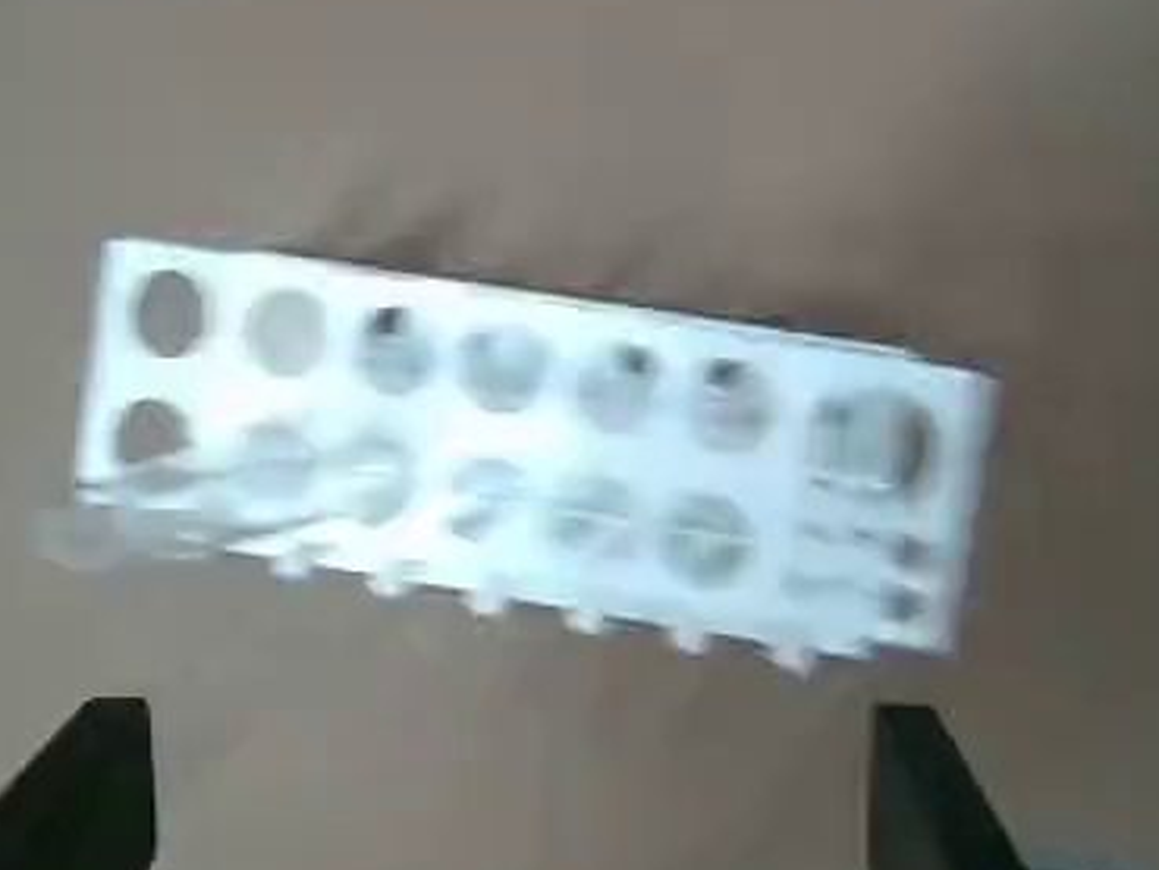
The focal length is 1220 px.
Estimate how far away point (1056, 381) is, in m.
0.393
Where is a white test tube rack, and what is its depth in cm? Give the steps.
Position in the image: (532, 450)
Edge pixels: (504, 607), (553, 296)
Apparent size = √((553 − 504)² + (607 − 296)²) = 315 px
Real size ≈ 8.0 cm
Depth = focal length × real size / apparent size = 1220 × 8.0 / 315 = 31.0 cm
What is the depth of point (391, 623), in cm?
41.4
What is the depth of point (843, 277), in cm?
39.8
